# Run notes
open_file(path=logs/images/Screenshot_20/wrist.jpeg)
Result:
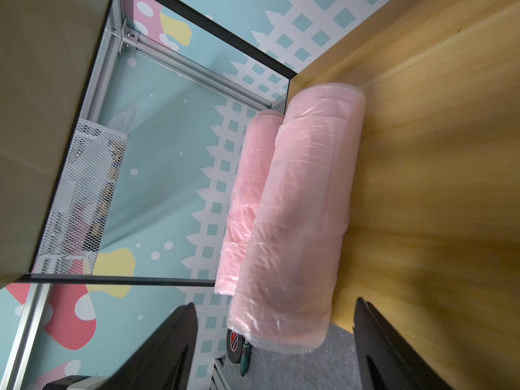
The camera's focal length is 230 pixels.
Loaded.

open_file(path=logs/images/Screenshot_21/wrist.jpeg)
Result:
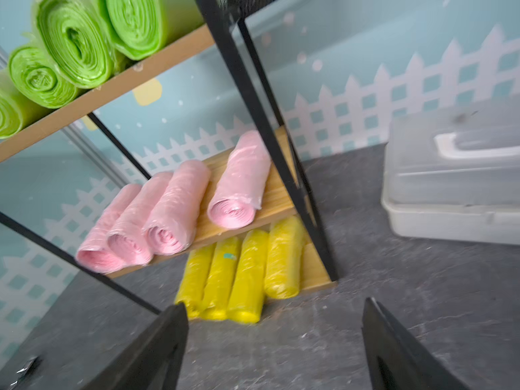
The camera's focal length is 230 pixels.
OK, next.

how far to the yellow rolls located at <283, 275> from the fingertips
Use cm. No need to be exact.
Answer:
26 centimetres
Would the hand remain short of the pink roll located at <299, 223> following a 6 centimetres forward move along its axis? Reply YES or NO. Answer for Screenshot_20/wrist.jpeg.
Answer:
NO
